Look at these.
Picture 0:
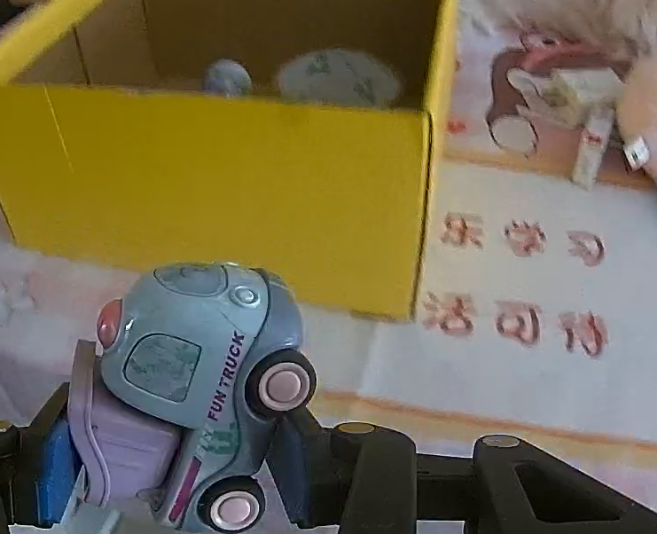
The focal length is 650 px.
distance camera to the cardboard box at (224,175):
29.0cm.
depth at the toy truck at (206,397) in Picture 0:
11.3cm.
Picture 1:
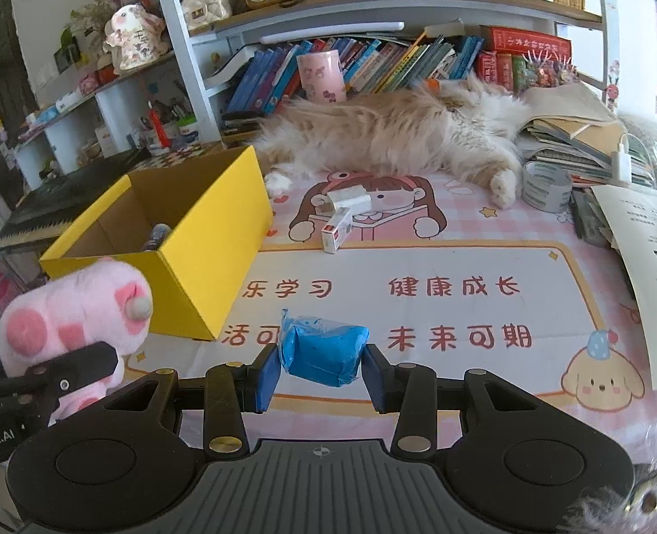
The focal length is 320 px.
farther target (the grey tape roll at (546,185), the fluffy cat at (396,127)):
The fluffy cat.
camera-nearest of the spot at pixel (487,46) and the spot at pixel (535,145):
The spot at pixel (535,145).
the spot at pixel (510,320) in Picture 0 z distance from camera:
33.0cm.
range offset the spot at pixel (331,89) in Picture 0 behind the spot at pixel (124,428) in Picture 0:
35.1cm.
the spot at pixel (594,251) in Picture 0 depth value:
36.4cm.
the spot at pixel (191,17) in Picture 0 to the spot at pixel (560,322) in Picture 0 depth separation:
13.3cm.
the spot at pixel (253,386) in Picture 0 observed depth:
11.3cm.
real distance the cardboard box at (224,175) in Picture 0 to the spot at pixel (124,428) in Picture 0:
19.3cm.
